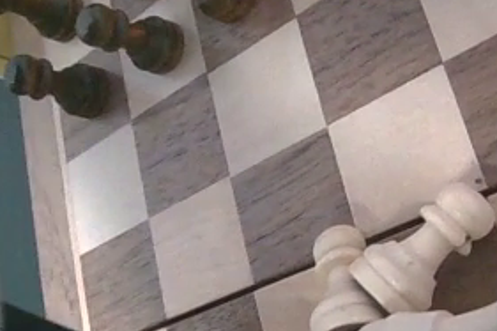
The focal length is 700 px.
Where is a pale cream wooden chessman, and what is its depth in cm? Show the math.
Location: (393, 271)
Edges: (375, 300), (480, 194)
Span in pixels = sqrt((480 - 375)^2 + (300 - 194)^2) = 149 px
Actual span ≈ 2.8 cm
Depth = focal length * actual span / span in pixels = 700 * 2.8 / 149 = 13.2 cm
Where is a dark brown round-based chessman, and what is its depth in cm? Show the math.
Location: (149, 41)
Edges: (77, 19), (183, 54)
Span in pixels = sqrt((183 - 77)^2 + (54 - 19)^2) = 112 px
Actual span ≈ 2.9 cm
Depth = focal length * actual span / span in pixels = 700 * 2.9 / 112 = 18.1 cm
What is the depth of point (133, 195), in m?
0.193
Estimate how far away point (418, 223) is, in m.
0.142
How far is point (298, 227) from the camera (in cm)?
15.9
